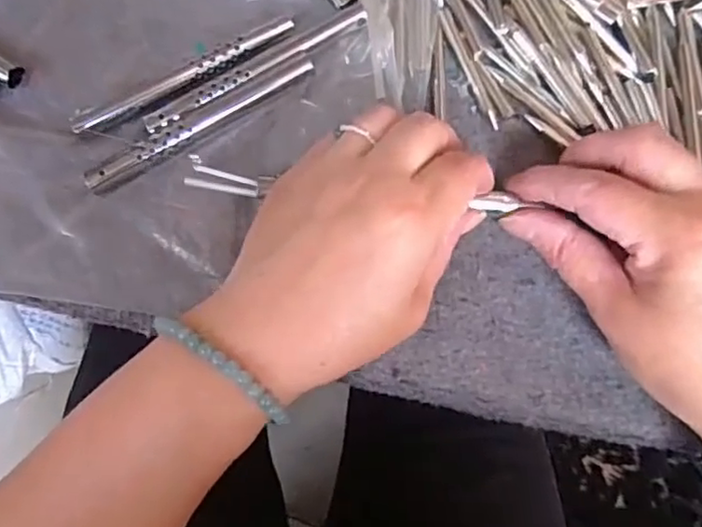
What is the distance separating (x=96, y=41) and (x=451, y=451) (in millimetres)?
414

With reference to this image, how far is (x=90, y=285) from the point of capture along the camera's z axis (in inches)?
10.11

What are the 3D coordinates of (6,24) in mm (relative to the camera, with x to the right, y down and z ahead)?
(-162, -112, 270)

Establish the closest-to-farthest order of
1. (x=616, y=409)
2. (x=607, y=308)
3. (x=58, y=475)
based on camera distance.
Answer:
1. (x=58, y=475)
2. (x=607, y=308)
3. (x=616, y=409)

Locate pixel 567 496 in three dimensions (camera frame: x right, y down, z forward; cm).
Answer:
(26.9, 29.2, 85.2)

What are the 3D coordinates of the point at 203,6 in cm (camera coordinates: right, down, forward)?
(-7.0, -12.2, 28.4)

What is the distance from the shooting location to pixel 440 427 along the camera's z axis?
1.779 ft

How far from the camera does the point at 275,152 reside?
0.889 ft

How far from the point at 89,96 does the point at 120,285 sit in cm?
8.7

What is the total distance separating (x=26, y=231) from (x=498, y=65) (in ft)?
0.730

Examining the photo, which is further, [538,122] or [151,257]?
[538,122]

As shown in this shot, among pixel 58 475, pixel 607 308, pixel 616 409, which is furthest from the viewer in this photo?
pixel 616 409

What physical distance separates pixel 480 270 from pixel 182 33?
173mm

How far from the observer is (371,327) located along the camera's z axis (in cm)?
22.3

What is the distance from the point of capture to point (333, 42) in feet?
0.899

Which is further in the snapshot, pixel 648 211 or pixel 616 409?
pixel 616 409

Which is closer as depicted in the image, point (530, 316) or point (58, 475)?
point (58, 475)

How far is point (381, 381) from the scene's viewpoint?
266 mm

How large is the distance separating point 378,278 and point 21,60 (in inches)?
7.65

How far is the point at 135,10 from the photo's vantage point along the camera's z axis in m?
0.277

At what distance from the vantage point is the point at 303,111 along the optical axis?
275mm

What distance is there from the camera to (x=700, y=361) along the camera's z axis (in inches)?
9.12
